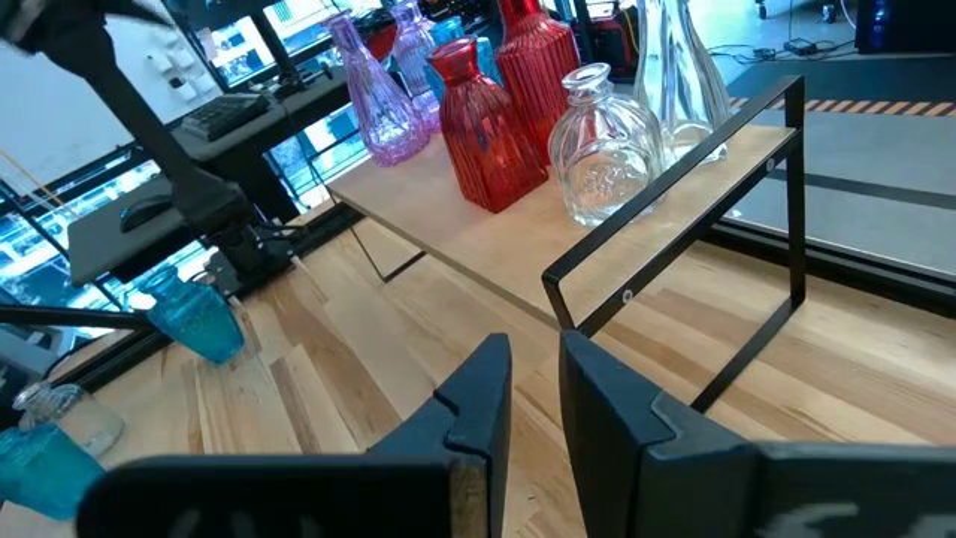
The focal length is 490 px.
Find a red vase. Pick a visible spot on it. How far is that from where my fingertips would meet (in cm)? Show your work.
Where the fingertips would meet: at (534, 352), depth ≈ 10.9 cm
Red vase: at (499, 165), depth ≈ 33.8 cm
Forward = object depth - fingertip depth = 33.8 - 10.9 = 22.9 cm
Right of the fingertips ≈ -0.2 cm
Down from the fingertips ≈ -9.2 cm
Distance = √(forward² + right² + down²) = √(22.9² + (-0.2)² + (-9.2)²) = 24.7 cm
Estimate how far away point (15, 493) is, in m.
0.455
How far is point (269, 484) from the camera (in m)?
0.035
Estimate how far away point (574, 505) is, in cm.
31.7
